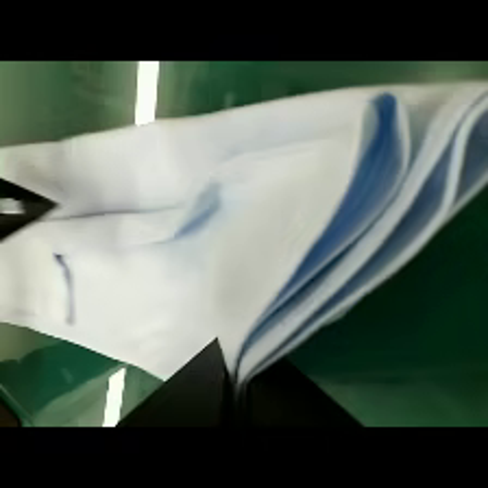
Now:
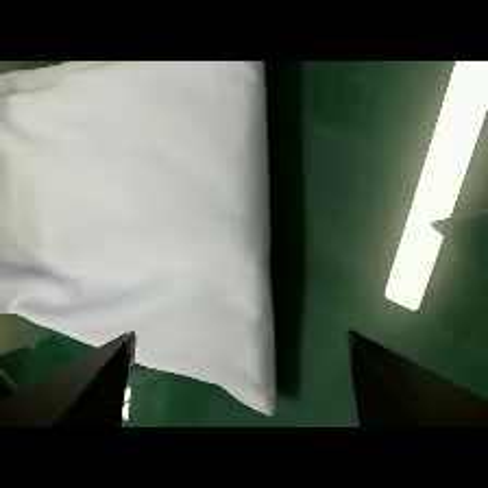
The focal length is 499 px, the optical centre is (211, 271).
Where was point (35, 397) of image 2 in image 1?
on the gripper
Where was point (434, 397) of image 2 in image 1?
on the gripper
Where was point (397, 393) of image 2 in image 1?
on the gripper
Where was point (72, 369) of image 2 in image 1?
on the gripper
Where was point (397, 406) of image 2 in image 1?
on the gripper
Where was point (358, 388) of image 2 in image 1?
on the gripper
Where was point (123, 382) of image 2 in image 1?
on the gripper
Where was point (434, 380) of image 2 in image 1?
on the gripper
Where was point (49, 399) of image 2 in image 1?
on the gripper
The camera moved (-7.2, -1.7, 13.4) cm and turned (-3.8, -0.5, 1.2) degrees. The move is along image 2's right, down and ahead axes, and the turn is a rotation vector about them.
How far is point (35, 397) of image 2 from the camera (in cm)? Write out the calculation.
Same point in image 1: it moves with the camera, so can't triangulate
Depth by eye ≈ 11.7 cm
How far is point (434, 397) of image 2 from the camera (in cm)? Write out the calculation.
Same point in image 1: it moves with the camera, so can't triangulate
Depth by eye ≈ 11.4 cm
